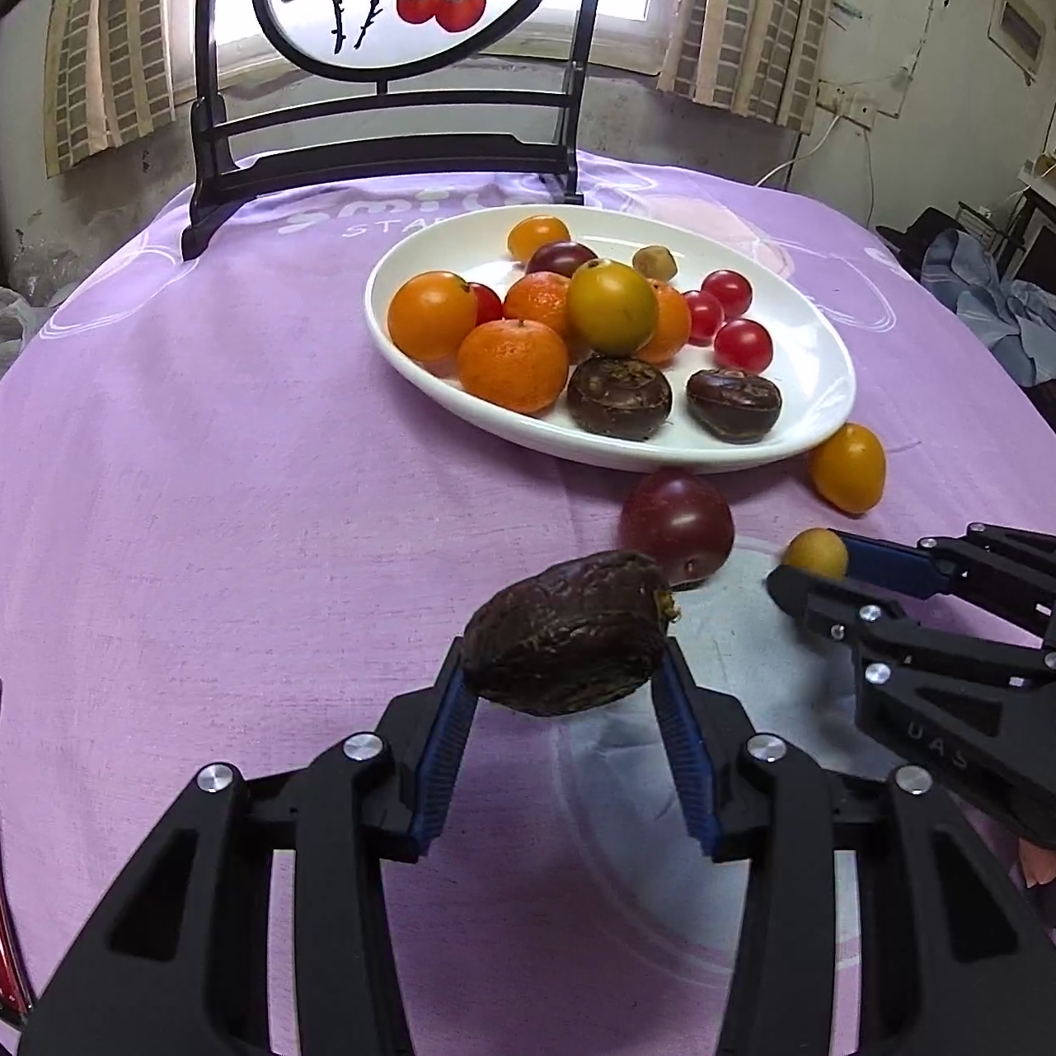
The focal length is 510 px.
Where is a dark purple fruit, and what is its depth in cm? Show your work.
Location: (678, 522)
Opposite edges: (634, 490), (725, 561)
Size in the image = √((725 − 634)² + (561 − 490)²) = 115 px
Physical size ≈ 3.8 cm
Depth = focal length × physical size ÷ size in the image = 510 × 3.8 ÷ 115 = 16.9 cm
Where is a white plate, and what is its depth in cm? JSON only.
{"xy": [810, 369], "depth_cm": 24.9}
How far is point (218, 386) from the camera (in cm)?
20.4
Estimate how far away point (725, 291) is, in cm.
27.1
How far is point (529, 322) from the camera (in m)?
0.19
